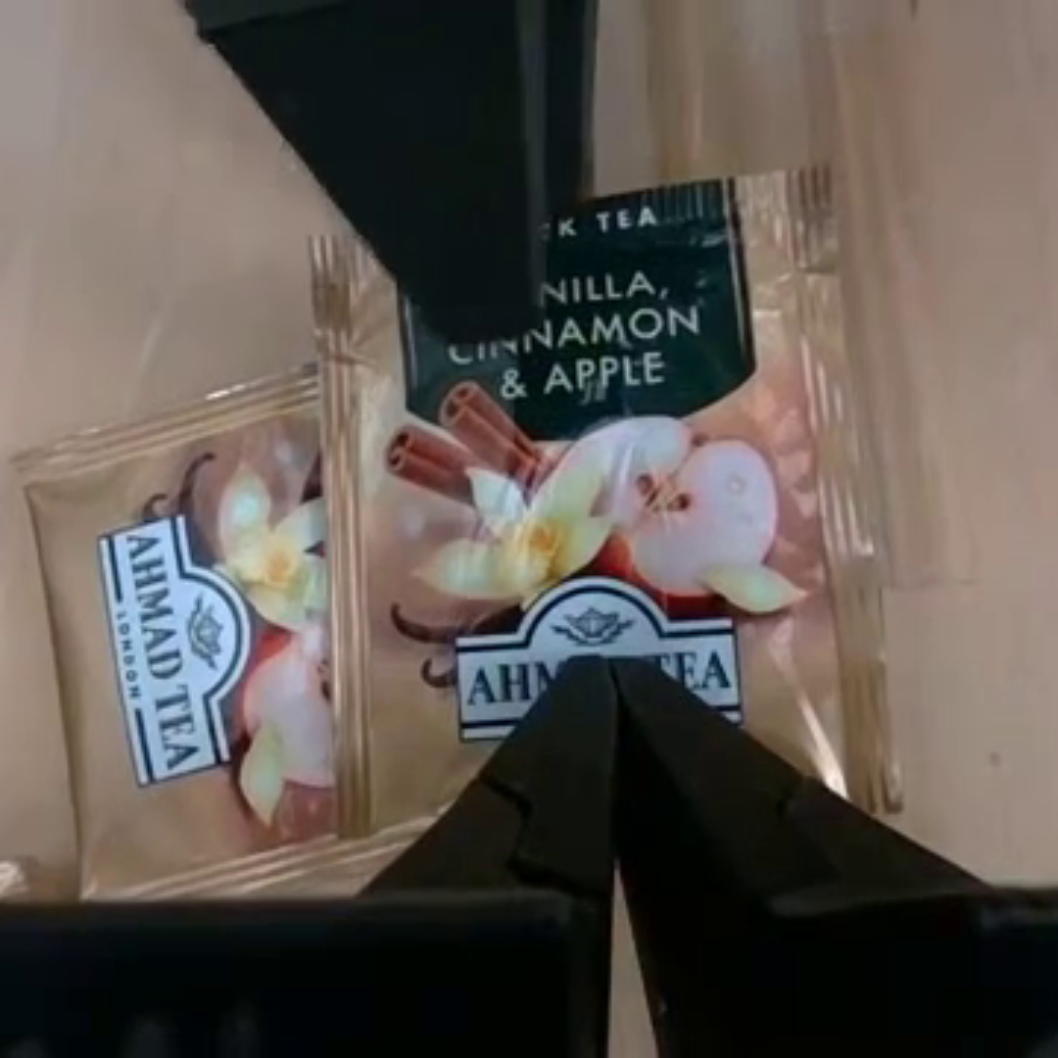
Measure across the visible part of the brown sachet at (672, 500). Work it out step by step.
Real size ≈ 5.8 cm
Edges: (342, 523), (867, 487)
Size in pixels = √((867 − 342)² + (523 − 487)²) = 526 px
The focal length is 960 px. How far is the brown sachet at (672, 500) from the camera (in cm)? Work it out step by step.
Depth = focal length × real size ÷ size in pixels = 960 × 5.8 ÷ 526 = 10.6 cm
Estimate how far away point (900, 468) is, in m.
0.106
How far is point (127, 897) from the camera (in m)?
0.108
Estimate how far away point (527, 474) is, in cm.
10.6
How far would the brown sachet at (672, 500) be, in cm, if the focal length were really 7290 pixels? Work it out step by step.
Depth = focal length × real size ÷ size in pixels = 7290 × 5.8 ÷ 526 = 80.4 cm
